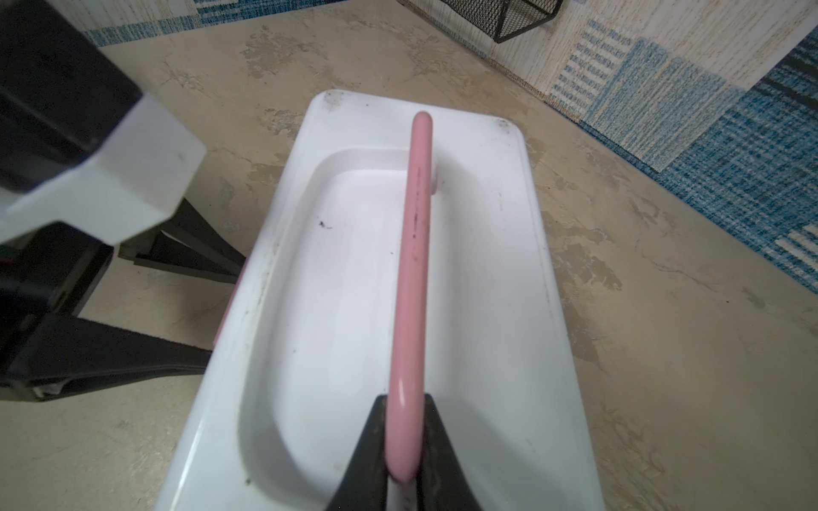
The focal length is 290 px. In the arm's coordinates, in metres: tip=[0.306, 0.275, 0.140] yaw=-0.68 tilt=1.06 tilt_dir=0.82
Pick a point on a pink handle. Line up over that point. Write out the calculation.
Pink handle: pixel (414, 265)
Spot straight below the gripper: (401, 416)
Gap right in the image ≈ -0.001 m
Gap up in the image ≈ 0.033 m
Image right, in the arm's axes = (cos(yaw), sin(yaw)) = (cos(-0.68), sin(-0.68)) = (0.778, -0.629)
Image up, in the arm's axes = (-sin(yaw), cos(yaw)) = (0.629, 0.778)
Move = gap right × image right + gap up × image up = -0.001 × (0.778, -0.629) + 0.033 × (0.629, 0.778) = (0.020, 0.026) m
Goal = tip + move = (0.306, 0.275) + (0.020, 0.026) = (0.326, 0.301) m
Length of the move = √(0.020² + 0.026²) = 0.033 m
Lined up before moving (within 0.02 m)? 0.033 ≥ 0.02, so no
